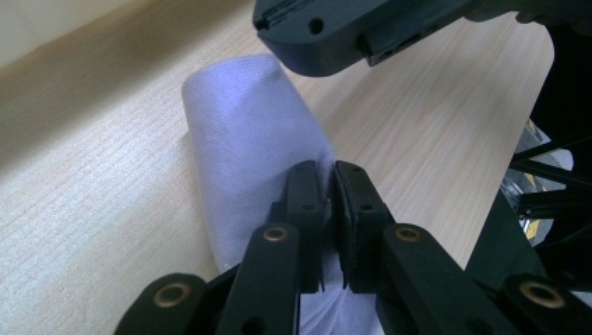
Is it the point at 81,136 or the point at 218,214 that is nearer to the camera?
the point at 218,214

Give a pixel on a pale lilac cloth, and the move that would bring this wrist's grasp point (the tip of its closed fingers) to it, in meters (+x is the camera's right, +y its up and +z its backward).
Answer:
(252, 147), offset (-0.021, 0.013, 0.033)

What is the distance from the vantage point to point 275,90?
84 millimetres

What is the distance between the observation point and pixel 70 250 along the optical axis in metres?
0.096

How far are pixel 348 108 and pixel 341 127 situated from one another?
1.2 cm

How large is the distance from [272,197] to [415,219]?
0.328ft

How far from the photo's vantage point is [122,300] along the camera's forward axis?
99mm

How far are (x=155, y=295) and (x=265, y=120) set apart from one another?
4.8 centimetres

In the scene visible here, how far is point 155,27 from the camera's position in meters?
0.121

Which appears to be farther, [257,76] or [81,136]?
[81,136]

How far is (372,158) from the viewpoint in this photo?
0.152 meters

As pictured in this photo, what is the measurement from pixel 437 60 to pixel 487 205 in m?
0.094

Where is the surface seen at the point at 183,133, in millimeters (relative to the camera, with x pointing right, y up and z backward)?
(-44, 13, -118)

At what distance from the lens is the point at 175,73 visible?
12.1 cm

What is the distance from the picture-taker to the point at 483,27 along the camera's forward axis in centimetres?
22.0

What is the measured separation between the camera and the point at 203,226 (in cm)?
11.3

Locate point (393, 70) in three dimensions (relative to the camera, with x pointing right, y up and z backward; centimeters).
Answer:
(5.5, 5.5, -17.1)
